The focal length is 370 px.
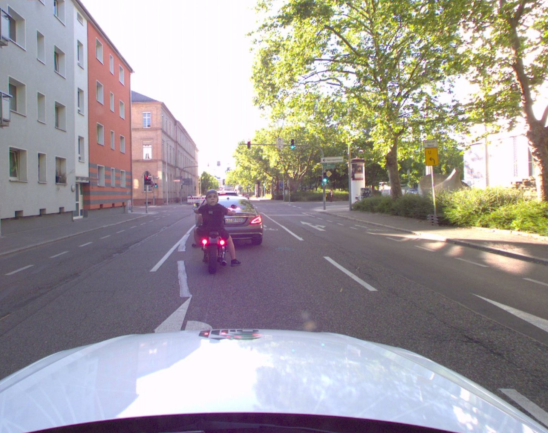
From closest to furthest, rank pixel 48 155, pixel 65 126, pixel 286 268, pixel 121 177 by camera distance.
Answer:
pixel 286 268
pixel 48 155
pixel 65 126
pixel 121 177

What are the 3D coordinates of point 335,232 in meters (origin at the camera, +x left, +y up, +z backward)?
(-2.14, -0.57, -14.12)

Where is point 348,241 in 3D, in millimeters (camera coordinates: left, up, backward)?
(-2131, -723, -11582)

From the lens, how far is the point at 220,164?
168 feet

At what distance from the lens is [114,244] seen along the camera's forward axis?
11.0 meters

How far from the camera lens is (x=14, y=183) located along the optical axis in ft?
43.1

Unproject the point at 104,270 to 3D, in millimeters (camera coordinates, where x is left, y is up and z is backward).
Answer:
(3534, -1111, -7248)

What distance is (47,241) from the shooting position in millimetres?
11626

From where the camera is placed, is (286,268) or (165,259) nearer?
(286,268)

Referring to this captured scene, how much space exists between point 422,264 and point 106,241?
9443 millimetres

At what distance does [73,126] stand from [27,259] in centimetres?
1243

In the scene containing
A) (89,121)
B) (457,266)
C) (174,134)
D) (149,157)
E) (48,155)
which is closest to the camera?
(457,266)

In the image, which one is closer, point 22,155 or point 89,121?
point 22,155

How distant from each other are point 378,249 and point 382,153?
1321 cm

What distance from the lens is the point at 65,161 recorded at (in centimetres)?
1763

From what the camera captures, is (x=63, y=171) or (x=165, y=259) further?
(x=63, y=171)

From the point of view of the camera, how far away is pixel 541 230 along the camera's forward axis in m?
11.5

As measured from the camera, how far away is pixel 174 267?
742cm

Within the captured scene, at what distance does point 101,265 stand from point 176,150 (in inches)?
2121

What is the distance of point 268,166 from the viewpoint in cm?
6985

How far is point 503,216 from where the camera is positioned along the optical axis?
42.6ft

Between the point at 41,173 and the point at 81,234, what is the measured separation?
4.21 m

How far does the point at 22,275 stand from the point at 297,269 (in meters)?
5.56
